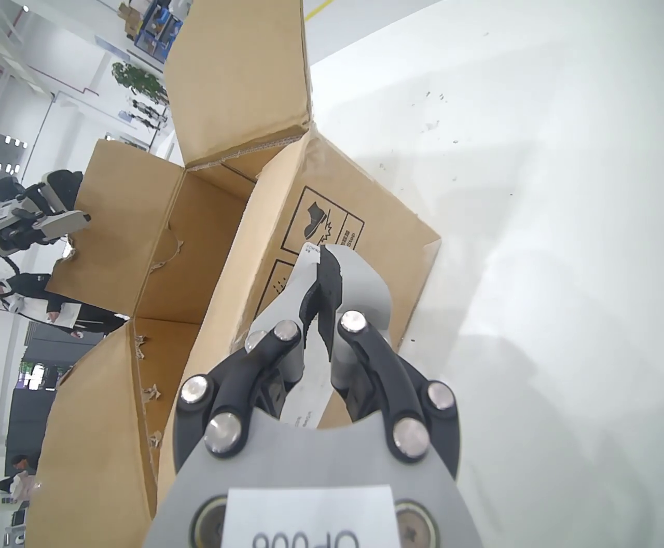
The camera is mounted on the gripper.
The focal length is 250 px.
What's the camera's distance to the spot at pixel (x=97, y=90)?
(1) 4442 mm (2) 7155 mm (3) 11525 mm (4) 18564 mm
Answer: (1) 4442 mm
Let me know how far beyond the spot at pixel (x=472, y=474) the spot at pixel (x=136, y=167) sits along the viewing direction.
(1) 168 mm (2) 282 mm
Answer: (1) 168 mm
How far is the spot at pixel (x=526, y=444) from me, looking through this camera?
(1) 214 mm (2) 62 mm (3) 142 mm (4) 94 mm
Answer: (3) 142 mm
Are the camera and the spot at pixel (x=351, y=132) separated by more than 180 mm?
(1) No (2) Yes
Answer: (2) Yes
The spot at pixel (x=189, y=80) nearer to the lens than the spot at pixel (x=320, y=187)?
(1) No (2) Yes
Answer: (1) No
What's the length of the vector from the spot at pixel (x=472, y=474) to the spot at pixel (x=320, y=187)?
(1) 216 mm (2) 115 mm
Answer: (1) 216 mm
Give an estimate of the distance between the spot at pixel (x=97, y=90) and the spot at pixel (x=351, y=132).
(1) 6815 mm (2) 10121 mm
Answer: (1) 6815 mm
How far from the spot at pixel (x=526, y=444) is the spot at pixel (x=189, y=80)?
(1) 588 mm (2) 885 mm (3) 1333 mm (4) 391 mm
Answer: (4) 391 mm
